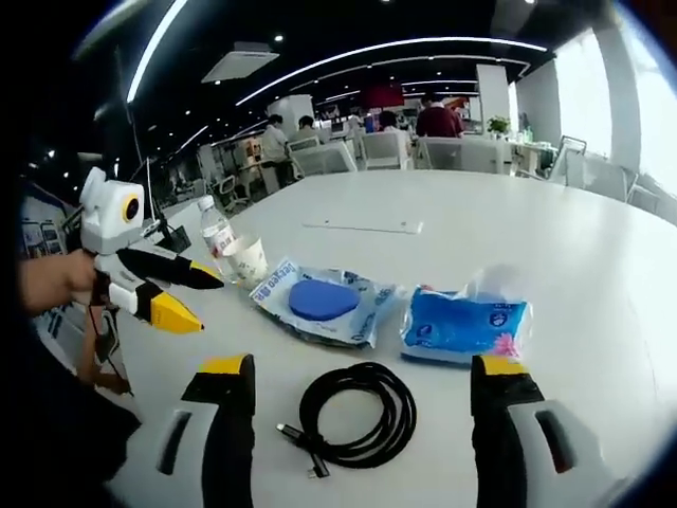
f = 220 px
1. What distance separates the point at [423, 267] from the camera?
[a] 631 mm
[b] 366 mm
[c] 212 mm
[b] 366 mm
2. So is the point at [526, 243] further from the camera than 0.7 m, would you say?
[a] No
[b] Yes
[a] No
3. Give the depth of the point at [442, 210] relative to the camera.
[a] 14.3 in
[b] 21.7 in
[b] 21.7 in
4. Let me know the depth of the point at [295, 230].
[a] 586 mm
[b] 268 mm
[a] 586 mm
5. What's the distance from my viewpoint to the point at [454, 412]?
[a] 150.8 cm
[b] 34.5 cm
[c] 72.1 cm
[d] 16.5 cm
[d] 16.5 cm
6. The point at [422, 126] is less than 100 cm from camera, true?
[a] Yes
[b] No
[b] No
